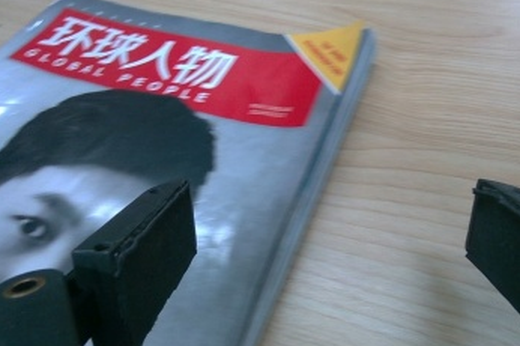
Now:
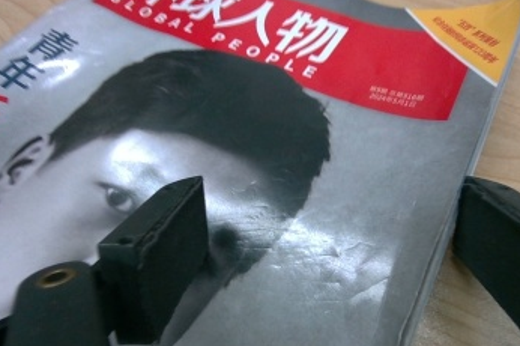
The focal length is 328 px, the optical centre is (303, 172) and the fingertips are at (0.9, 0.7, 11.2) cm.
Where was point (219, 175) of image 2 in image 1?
[122, 195]
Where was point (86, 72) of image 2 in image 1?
[4, 122]
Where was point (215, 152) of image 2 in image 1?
[119, 176]
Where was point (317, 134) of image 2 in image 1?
[205, 150]
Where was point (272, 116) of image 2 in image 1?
[169, 140]
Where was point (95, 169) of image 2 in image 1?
[10, 204]
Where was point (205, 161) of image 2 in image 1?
[109, 185]
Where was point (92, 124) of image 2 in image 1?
[9, 166]
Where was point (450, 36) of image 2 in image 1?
[314, 56]
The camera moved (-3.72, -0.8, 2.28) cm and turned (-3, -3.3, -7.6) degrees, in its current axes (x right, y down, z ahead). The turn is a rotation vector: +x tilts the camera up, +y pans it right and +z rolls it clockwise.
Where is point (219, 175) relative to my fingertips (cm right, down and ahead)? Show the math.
Same point in image 1: (122, 195)
Lens distortion: small
Corrected for the turn = (122, 195) rotated by (3, 3.3, 7.6) degrees = (146, 155)
Parallax in x = 146 - 219 = -73 px
Pixels from centre = 146 - 303 = -157 px
Depth = (focal length · move right - pixels from centre · move ahead) / parallax = (328 · (-3.72) - (-157) · 2.28) / (-73) = (-1220.16 - (-357.96)) / (-73) = -862.2 / (-73) = 11.8 cm
Right of the camera = (x - centre x) · depth / focal length = (219 - 303) · 11.8 / 328 = -3.0 cm
Down from the camera = (y - centre y) · depth / focal length = (175 - 172) · 11.8 / 328 = 0.1 cm
From the fingertips = (right, down, depth) - fingertips = (-3.0, 0.1, 11.8) - (0.9, 0.7, 11.2) = (-3.9, -0.6, 0.6) cm
Between the fingers? maybe
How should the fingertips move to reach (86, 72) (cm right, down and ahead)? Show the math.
Same point in image 1: (4, 122)
Lens distortion: small
Corrected for the turn = (4, 122) rotated by (3, 3.3, 7.6) degrees = (43, 71)
Parallax in x = 43 - 86 = -43 px
Pixels from centre = 43 - 303 = -260 px
Depth = (focal length · move right - pixels from centre · move ahead) / parallax = (328 · (-3.72) - (-260) · 2.28) / (-43) = (-1220.16 - (-592.8)) / (-43) = -627.36 / (-43) = 14.6 cm
Right of the camera = (x - centre x) · depth / focal length = (86 - 303) · 14.6 / 328 = -9.7 cm
Down from the camera = (y - centre y) · depth / focal length = (72 - 172) · 14.6 / 328 = -4.5 cm
From the fingertips = (right, down, depth) - fingertips = (-9.7, -4.5, 14.6) - (0.9, 0.7, 11.2) = (-10.6, -5.2, 3.4) cm
Between the fingers? no
